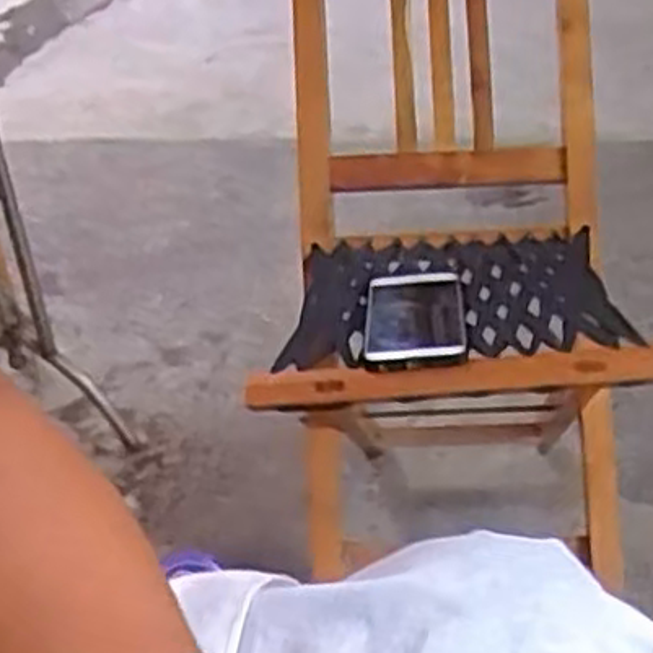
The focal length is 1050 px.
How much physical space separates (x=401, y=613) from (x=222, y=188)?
1507 mm

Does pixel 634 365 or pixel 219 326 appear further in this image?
pixel 219 326

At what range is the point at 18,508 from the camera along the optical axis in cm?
29.4

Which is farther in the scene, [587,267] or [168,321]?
[168,321]

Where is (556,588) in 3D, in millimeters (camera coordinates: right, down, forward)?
(87, 99, 394)

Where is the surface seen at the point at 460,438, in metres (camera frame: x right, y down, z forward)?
(0.143, 0.120, 1.119)

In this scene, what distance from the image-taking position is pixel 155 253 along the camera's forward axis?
165.5cm

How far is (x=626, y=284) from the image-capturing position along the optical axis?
1.452 m

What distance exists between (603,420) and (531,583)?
21.47 inches

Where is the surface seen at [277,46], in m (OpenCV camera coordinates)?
(-0.112, -0.655, 2.478)

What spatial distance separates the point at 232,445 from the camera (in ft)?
4.097

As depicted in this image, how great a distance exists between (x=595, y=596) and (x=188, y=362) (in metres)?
0.999

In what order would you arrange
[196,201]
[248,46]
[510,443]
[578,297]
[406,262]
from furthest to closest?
[248,46]
[196,201]
[510,443]
[406,262]
[578,297]

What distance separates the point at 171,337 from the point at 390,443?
435 mm

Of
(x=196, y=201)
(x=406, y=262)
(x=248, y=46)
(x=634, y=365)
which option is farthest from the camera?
(x=248, y=46)

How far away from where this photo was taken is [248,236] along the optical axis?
63.96 inches

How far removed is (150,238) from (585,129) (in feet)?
2.975

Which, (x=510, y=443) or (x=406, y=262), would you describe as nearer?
(x=406, y=262)

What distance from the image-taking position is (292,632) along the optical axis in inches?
15.59

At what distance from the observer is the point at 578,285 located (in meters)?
0.878

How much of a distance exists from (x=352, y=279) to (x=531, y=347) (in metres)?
0.195

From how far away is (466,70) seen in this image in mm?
998

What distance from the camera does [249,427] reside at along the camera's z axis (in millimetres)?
1241
